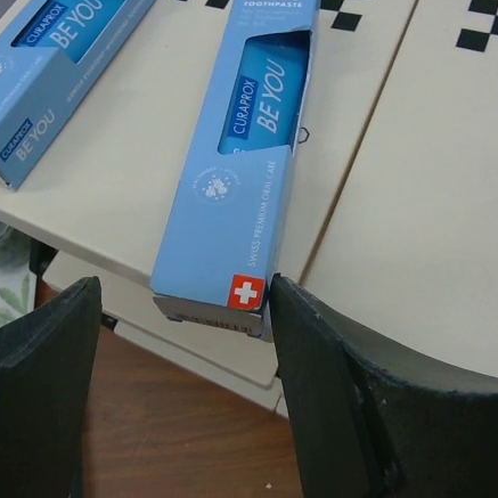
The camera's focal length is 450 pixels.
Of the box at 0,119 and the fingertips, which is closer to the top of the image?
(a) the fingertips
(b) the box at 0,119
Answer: b
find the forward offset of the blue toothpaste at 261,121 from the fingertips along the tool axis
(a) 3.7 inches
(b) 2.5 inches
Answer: b
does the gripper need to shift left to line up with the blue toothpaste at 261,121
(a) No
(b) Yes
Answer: a
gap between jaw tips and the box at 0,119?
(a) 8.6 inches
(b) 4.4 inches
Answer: b
